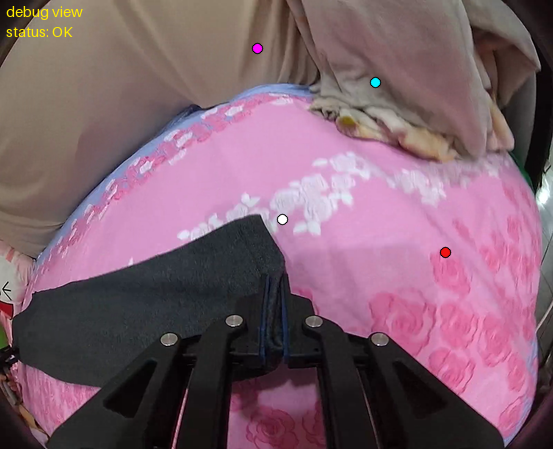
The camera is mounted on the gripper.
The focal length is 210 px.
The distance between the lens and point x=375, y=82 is 23.1 cm.
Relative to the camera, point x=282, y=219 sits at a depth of 16.9 cm.
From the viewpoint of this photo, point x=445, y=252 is 11.2 cm away.
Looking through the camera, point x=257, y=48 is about 31.6 cm away.
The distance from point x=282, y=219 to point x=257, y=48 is 38.6 cm.
